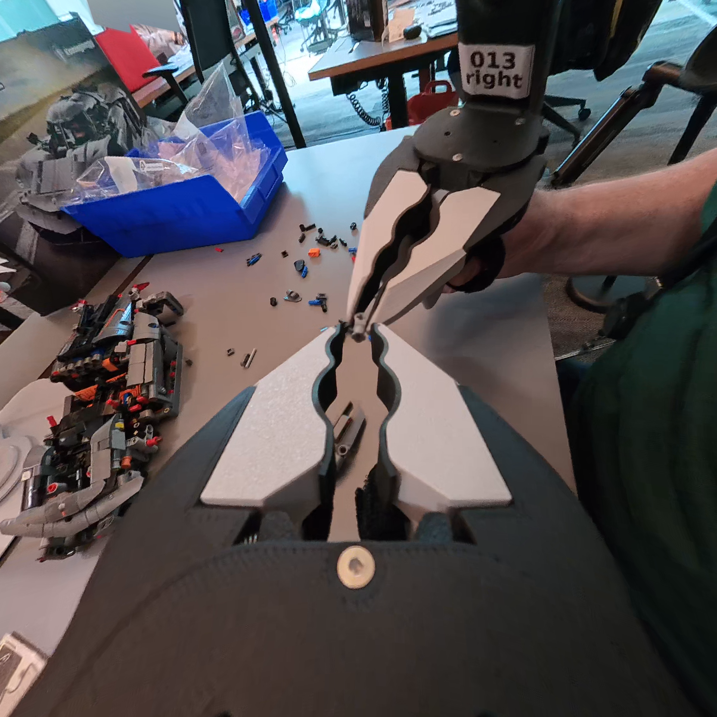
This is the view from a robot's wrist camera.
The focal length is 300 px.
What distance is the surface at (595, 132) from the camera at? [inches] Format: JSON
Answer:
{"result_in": 15.2}
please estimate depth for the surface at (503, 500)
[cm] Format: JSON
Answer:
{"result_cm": 6.3}
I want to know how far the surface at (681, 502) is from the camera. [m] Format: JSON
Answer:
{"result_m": 0.136}
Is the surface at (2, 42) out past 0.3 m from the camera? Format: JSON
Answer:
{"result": true}
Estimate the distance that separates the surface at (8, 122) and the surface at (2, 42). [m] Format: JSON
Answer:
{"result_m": 0.102}
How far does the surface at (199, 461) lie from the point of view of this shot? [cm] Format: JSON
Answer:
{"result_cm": 7.1}
